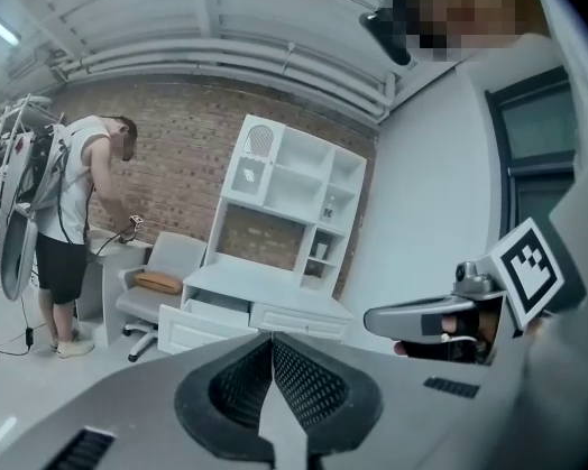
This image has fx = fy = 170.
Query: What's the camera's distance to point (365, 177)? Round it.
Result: 1.7 m
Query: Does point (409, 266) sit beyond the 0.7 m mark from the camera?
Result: yep
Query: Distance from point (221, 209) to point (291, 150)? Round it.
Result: 0.8 m
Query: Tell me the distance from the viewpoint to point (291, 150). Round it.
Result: 1.4 m
